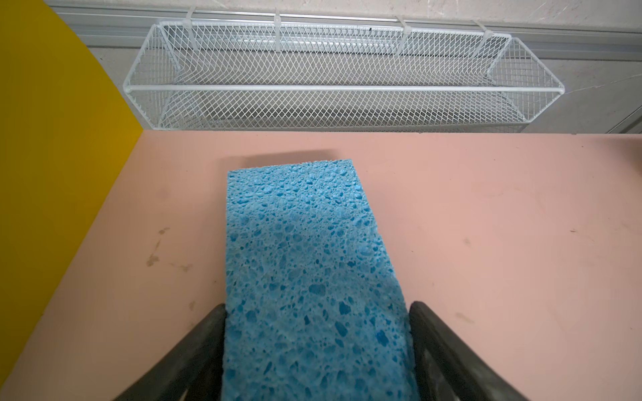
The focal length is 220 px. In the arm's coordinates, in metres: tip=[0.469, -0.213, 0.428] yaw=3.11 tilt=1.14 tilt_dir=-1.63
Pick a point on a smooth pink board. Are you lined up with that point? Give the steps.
Smooth pink board: at (509, 218)
Where the gripper would land, going straight down: (318, 320)
Gap right in the picture ≈ 0.122 m
Gap up in the picture ≈ 0.057 m
Picture right, in the arm's axes = (cos(yaw), sin(yaw)) = (cos(3.11), sin(3.11)) = (-1.000, 0.032)
Picture up, in the arm's axes = (-sin(yaw), cos(yaw)) = (-0.032, -1.000)
Move = gap right × picture right + gap up × picture up = 0.122 × (-1.000, 0.032) + 0.057 × (-0.032, -1.000) = (-0.124, -0.053) m
Goal = tip + move = (0.469, -0.213) + (-0.124, -0.053) = (0.345, -0.266) m
Distance to move = √((-0.124)² + (-0.053)²) = 0.135 m
Lined up (within 0.02 m)? 0.135 ≥ 0.02, so no
